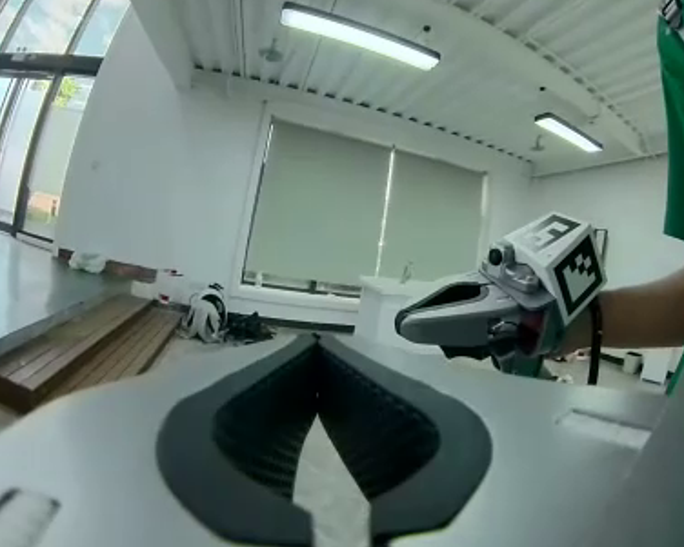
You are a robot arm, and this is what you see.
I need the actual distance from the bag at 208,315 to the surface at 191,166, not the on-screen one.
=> Estimated: 5.6 feet.
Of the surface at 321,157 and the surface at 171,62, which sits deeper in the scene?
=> The surface at 321,157, I'd say.
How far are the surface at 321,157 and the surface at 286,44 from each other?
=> My estimate is 4.9 feet.
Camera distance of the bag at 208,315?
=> It's roughly 7.8 feet from the lens.
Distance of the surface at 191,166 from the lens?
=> I'd estimate 8.9 feet.
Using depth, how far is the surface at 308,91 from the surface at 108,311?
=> Somewhere around 10.4 feet.
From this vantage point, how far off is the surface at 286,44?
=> 6.3 feet, roughly.
